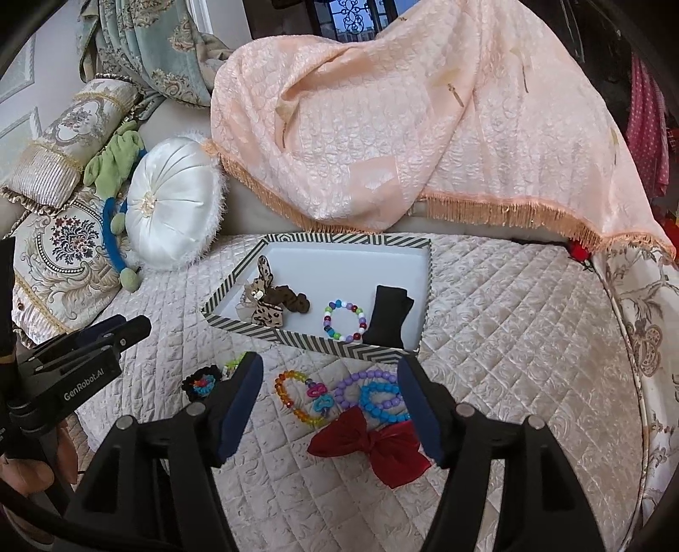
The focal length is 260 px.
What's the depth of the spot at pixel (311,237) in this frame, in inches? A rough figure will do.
From the viewpoint of this photo, the spot at pixel (311,237) is 19 in away.
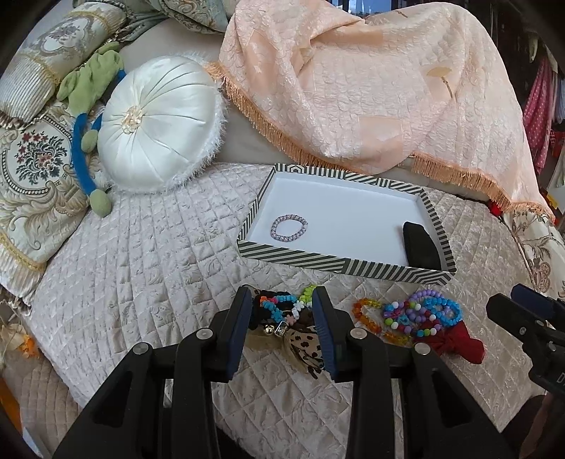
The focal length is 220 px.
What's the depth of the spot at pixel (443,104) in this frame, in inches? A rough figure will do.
From the viewpoint of this photo, the spot at pixel (443,104) is 13 in away.
